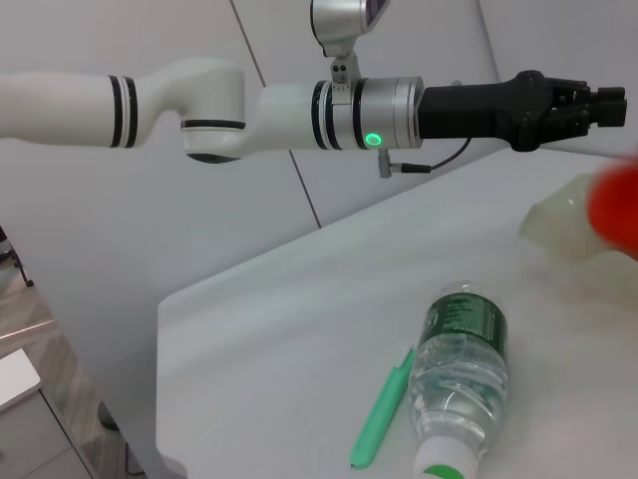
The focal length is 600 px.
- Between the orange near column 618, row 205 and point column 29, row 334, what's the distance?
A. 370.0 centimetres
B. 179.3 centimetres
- A
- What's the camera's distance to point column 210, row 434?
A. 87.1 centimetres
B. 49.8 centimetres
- B
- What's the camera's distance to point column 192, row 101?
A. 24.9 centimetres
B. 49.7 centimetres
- B
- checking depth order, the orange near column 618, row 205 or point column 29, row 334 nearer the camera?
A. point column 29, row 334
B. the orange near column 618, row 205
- B
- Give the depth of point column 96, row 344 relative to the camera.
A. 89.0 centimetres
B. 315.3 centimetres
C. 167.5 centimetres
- A
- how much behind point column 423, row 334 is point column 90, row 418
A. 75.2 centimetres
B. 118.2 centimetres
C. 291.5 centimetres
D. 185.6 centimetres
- D
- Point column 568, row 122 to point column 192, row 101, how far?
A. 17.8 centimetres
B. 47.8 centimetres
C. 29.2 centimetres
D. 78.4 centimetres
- C
